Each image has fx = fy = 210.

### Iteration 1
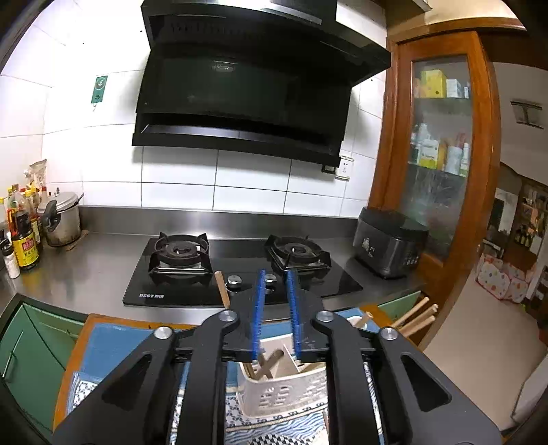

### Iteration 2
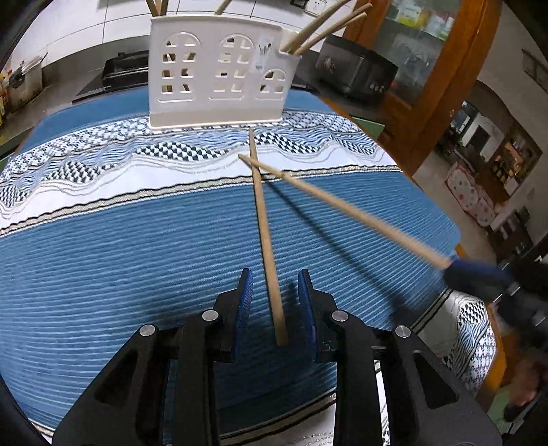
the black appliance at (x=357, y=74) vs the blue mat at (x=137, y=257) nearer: The blue mat.
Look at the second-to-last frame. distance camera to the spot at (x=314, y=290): 638 millimetres.
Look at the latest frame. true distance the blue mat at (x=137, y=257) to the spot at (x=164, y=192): 63 millimetres.
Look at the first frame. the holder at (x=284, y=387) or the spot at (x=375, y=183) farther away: The spot at (x=375, y=183).
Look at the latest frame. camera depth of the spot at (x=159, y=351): 60 millimetres.
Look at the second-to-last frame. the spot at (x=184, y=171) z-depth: 803 millimetres.
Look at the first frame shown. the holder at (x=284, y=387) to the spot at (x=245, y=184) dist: 811 millimetres.
